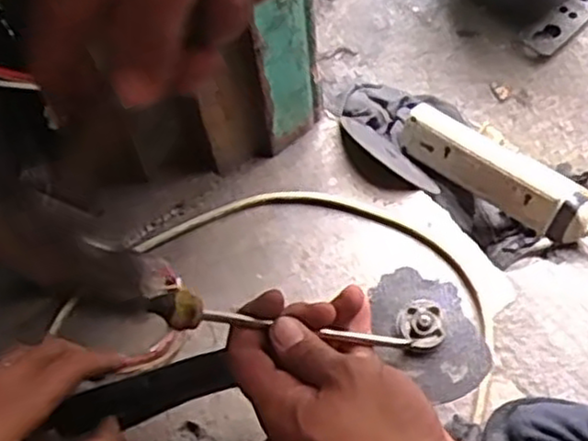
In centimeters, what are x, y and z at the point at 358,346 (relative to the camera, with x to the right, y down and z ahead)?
(3.7, 7.3, 42.0)

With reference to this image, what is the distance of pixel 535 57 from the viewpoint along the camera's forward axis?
0.754 meters

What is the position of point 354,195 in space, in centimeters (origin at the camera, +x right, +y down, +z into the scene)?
(4.8, -2.0, 58.7)

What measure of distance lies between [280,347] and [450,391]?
0.110 metres

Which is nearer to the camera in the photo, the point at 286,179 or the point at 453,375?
the point at 453,375

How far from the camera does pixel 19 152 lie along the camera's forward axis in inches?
19.03

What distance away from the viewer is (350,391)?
1.118 feet

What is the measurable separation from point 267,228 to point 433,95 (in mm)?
263

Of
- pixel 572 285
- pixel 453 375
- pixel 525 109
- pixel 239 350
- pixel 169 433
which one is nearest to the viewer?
pixel 239 350

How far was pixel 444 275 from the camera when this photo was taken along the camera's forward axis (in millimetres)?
543

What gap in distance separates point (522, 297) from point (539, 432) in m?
0.116

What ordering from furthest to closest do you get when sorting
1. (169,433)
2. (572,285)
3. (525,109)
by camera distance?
(525,109)
(572,285)
(169,433)

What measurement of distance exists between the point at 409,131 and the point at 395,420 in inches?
14.02

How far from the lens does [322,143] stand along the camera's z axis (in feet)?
2.018

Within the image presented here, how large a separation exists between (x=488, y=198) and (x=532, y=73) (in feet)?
0.636

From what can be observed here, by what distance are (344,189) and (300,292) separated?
0.096 m

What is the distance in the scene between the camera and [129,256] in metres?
0.561

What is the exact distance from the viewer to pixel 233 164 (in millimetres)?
599

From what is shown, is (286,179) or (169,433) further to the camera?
(286,179)

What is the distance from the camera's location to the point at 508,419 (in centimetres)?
47.0

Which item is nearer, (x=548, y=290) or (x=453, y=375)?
(x=453, y=375)

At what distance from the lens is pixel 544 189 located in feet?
1.923

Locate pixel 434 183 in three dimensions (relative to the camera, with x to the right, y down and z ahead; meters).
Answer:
(0.120, -0.032, 0.623)
